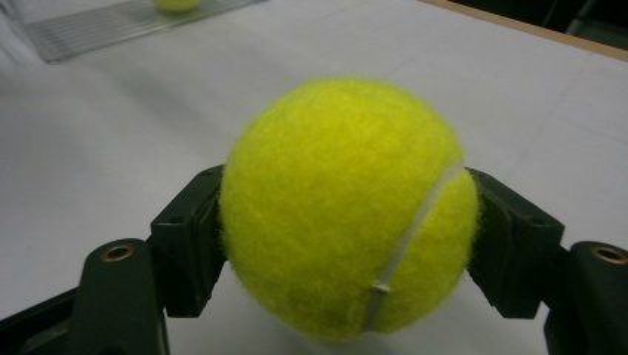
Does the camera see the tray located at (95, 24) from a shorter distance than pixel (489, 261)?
no

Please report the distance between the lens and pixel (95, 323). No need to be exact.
About 5 cm.

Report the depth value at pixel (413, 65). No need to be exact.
Close to 28 cm.

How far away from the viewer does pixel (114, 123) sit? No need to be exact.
Roughly 21 cm from the viewpoint.

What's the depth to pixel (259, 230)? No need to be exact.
Estimated at 6 cm.

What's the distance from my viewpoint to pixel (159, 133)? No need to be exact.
The depth is 20 cm.

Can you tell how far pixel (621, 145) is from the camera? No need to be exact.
Somewhere near 22 cm.

